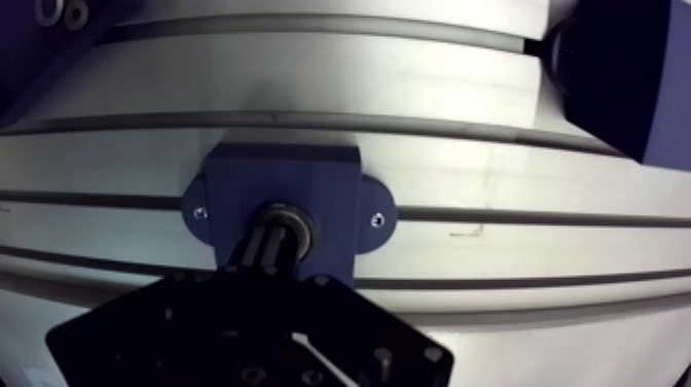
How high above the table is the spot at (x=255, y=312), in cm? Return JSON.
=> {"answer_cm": 11.1}
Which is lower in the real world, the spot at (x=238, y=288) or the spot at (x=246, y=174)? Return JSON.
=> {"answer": "spot at (x=246, y=174)"}
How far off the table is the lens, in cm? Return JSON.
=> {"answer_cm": 19.6}
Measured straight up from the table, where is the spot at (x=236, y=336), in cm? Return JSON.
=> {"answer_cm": 12.3}
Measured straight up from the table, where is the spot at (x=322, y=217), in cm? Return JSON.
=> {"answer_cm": 2.6}
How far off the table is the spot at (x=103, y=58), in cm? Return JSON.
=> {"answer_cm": 0.0}
